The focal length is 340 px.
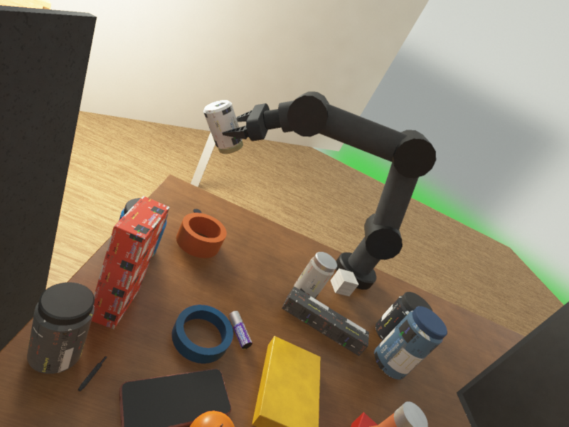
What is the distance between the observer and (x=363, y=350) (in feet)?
2.383

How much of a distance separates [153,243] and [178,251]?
8.61 inches

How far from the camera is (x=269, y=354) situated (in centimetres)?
60.4

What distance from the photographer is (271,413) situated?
508 millimetres

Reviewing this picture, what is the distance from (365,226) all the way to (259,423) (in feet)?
1.946

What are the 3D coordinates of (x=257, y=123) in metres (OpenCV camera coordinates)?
(-0.064, -0.212, 0.799)

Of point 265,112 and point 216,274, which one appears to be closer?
point 216,274

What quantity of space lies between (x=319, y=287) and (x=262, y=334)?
0.183 meters

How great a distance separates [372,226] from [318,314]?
301mm

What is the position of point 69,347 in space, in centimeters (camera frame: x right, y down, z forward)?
(-27.0, 16.8, 42.5)

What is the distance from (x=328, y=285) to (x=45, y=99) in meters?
0.806

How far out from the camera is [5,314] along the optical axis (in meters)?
1.033

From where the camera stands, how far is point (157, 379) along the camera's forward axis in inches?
19.43

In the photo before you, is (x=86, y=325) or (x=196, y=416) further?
(x=196, y=416)

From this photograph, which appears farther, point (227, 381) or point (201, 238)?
point (201, 238)

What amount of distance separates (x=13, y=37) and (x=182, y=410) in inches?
27.32

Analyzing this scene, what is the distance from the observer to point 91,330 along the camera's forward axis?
515mm

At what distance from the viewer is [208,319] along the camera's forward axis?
62.5cm

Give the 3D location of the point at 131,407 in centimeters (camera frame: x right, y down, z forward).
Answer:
(-20.2, 25.7, 45.0)

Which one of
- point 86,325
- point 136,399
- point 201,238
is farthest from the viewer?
point 201,238

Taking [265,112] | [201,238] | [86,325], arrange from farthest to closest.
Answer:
1. [265,112]
2. [201,238]
3. [86,325]

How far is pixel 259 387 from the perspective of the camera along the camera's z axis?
22.21 inches

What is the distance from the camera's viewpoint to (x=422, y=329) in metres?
0.668
